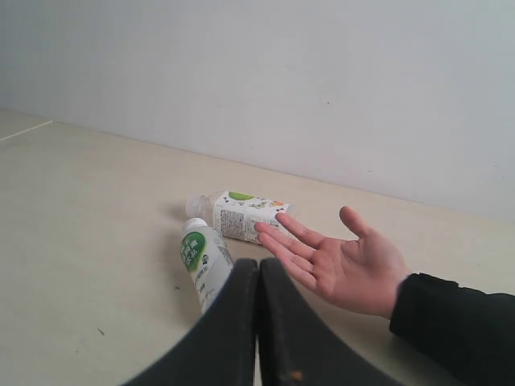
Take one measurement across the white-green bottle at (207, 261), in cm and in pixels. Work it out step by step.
True span ≈ 5.7 cm
Opposite edges: (187, 269), (228, 254)
Apparent span = √((228 - 187)² + (269 - 254)²) = 44 px
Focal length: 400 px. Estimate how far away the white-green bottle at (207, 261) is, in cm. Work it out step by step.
Distance from the camera = focal length · true span / apparent span = 400 · 5.7 / 44 = 51.8 cm
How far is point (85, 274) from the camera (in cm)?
56.9
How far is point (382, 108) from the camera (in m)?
0.712
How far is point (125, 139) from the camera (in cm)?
102.3
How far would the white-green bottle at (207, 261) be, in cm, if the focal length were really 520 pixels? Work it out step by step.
Distance from the camera = focal length · true span / apparent span = 520 · 5.7 / 44 = 67.4 cm
